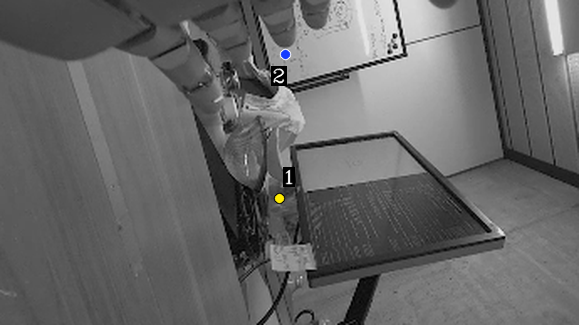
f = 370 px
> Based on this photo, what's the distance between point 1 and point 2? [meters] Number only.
0.73
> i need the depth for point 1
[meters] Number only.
1.70
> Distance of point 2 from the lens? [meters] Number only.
1.99
